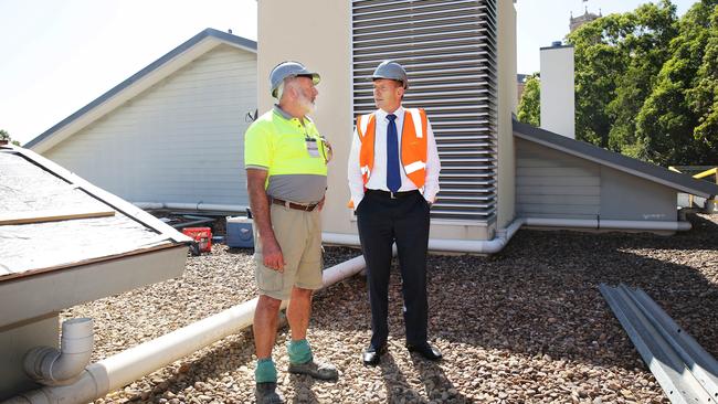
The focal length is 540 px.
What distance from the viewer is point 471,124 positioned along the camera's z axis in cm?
632

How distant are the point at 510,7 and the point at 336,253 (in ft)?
16.2

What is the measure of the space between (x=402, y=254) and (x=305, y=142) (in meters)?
0.94

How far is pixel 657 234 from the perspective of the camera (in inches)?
321

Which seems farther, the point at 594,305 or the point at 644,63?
the point at 644,63

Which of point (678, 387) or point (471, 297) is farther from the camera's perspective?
point (471, 297)

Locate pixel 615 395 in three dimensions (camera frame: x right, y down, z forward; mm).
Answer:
(1357, 1025, 2857)

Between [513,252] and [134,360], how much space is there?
5187 millimetres

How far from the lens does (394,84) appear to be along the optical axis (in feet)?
11.0

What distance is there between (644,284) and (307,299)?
3.71 meters

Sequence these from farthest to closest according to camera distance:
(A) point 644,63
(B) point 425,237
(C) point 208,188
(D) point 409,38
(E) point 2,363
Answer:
(A) point 644,63
(C) point 208,188
(D) point 409,38
(B) point 425,237
(E) point 2,363

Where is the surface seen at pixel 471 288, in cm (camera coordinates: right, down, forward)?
(104, 81, 503)

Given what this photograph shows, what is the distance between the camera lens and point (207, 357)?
3441 millimetres

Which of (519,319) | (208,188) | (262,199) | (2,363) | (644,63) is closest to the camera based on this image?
(2,363)

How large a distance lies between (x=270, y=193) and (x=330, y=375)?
1123 millimetres

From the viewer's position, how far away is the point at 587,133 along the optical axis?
105 ft

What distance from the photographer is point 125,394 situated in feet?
9.48

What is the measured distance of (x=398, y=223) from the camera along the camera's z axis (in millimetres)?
3291

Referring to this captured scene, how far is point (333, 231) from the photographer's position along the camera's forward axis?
694 centimetres

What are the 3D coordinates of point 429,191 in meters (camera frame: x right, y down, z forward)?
(0.43, -0.06, 3.30)

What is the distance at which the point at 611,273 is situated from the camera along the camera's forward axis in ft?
18.6

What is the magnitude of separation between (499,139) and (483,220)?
4.18 feet

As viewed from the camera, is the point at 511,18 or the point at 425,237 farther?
the point at 511,18
